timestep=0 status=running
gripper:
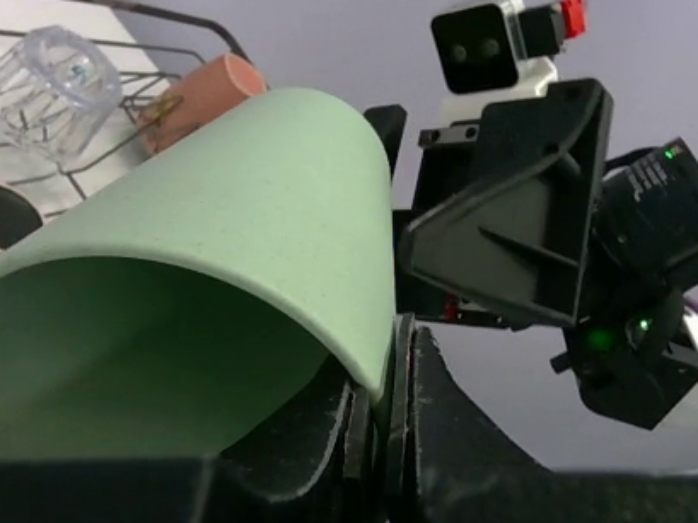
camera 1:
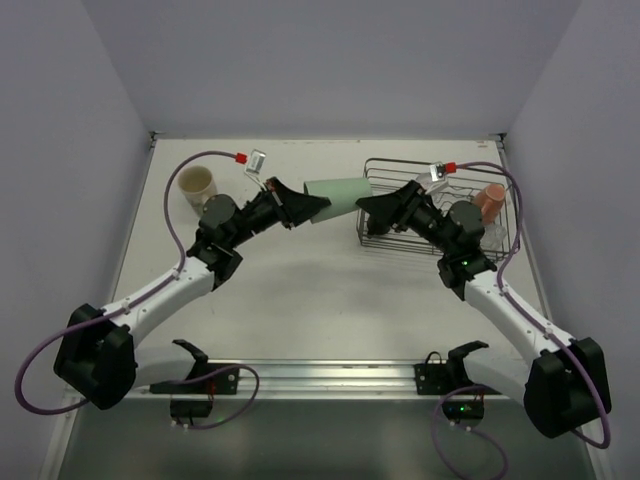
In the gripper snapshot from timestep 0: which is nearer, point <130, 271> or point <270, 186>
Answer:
point <270, 186>
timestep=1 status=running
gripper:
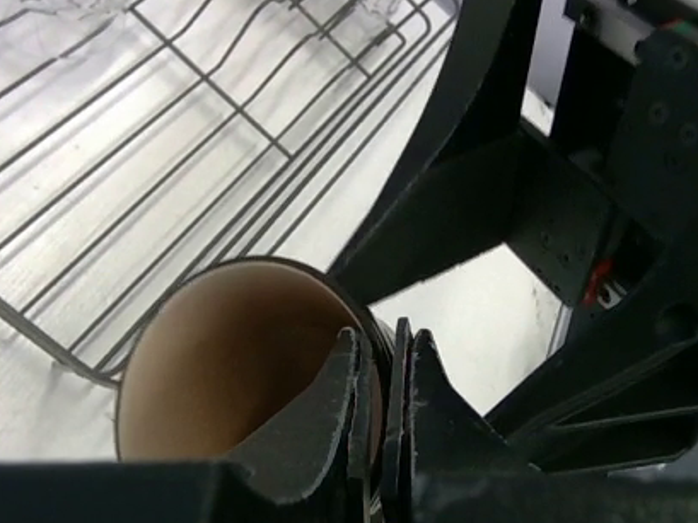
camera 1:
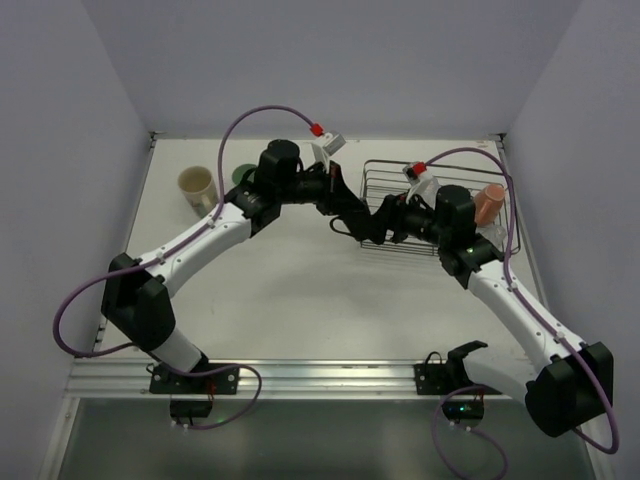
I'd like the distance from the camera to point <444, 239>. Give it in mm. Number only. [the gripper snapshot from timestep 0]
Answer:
210
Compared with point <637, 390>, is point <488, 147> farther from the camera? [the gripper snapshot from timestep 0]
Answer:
no
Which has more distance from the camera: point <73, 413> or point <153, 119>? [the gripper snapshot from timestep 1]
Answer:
point <153, 119>
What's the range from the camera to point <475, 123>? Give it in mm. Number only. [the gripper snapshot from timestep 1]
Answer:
187
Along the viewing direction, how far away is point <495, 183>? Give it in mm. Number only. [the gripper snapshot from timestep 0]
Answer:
229
